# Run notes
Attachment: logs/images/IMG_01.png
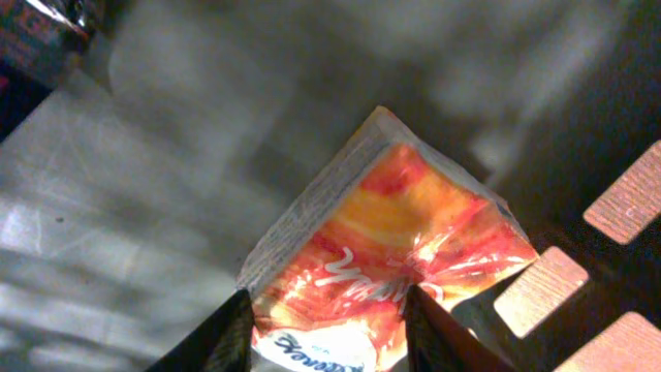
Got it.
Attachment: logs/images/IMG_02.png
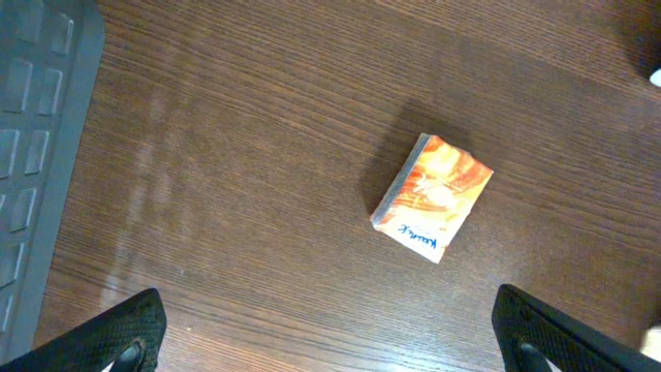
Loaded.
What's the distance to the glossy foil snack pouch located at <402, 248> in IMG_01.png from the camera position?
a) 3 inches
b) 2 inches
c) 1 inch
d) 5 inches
a

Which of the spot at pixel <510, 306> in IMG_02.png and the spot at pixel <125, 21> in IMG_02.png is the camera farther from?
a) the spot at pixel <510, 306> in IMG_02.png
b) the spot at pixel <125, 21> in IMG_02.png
b

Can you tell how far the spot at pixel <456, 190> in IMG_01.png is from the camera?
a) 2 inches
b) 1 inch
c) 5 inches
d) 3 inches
d

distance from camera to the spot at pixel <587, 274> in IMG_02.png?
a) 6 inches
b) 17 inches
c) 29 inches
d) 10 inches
d

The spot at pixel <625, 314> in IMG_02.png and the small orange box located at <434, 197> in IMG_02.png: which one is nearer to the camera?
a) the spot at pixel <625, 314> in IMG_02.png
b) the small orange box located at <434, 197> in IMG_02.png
b

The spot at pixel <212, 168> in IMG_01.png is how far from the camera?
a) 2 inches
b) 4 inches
b

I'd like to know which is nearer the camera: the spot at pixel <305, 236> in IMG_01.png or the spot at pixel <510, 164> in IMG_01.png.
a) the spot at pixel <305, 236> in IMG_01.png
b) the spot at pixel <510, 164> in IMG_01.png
a

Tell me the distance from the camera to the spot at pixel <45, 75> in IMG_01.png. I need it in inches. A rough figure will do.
3 inches

